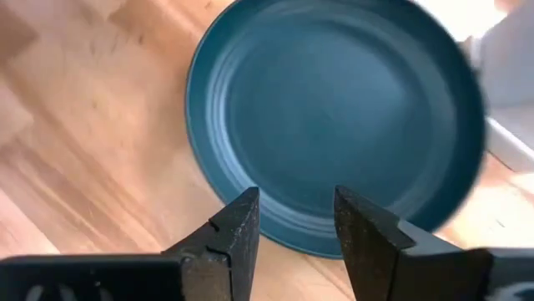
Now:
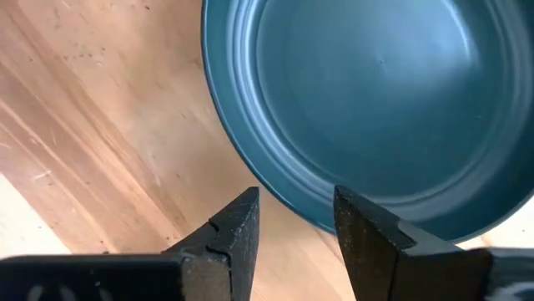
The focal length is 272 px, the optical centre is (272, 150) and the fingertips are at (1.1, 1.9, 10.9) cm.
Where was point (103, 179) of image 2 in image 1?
[129, 241]
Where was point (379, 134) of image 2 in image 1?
[339, 169]
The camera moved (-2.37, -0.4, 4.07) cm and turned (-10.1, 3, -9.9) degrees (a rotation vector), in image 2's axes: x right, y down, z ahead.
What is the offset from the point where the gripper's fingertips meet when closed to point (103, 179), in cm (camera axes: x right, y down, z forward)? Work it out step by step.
Match in image 1: (129, 241)
Lens distortion: small
Without the rotation = (129, 241) rotated by (10.1, -3, 9.9) degrees = (106, 166)
Shift in y = 166 - 179 = -13 px
Pixels from centre = 166 - 150 = 16 px
Depth = (focal length * move down - pixels from centre * move ahead) / shift = (272 * (-0.4) - 16 * 4.07) / (-13) = (-108.8 - 65.12) / (-13) = -173.92 / (-13) = 13.4 cm
Right of the camera ~ -8.5 cm
Down from the camera ~ 1.4 cm
From the fingertips = (right, down, depth) - fingertips = (-8.5, 1.4, 13.4) - (1.1, 1.9, 10.9) = (-9.6, -0.5, 2.5) cm
If I closed now, would that point be between the fingertips? no
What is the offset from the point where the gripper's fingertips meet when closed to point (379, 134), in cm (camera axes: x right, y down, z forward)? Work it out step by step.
Match in image 1: (339, 169)
Lens distortion: small
Without the rotation = (339, 169) rotated by (10.1, -3, 9.9) degrees = (324, 131)
Shift in x = 324 - 379 = -55 px
Pixels from centre = 324 - 272 = 52 px
Depth = (focal length * move right - pixels from centre * move ahead) / shift = (272 * (-2.37) - 52 * 4.07) / (-55) = (-644.64 - 211.64) / (-55) = -856.28 / (-55) = 15.6 cm
Right of the camera = (x - centre x) * depth / focal length = (379 - 272) * 15.6 / 272 = 6.1 cm
Down from the camera = (y - centre y) * depth / focal length = (134 - 150) * 15.6 / 272 = -0.9 cm
From the fingertips = (right, down, depth) - fingertips = (6.1, -0.9, 15.6) - (1.1, 1.9, 10.9) = (5.0, -2.8, 4.7) cm
If I closed now, would that point be between the fingertips? no
